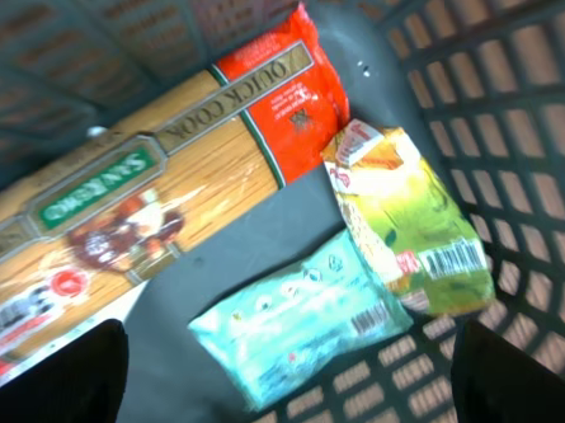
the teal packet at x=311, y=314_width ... 7.2 cm.
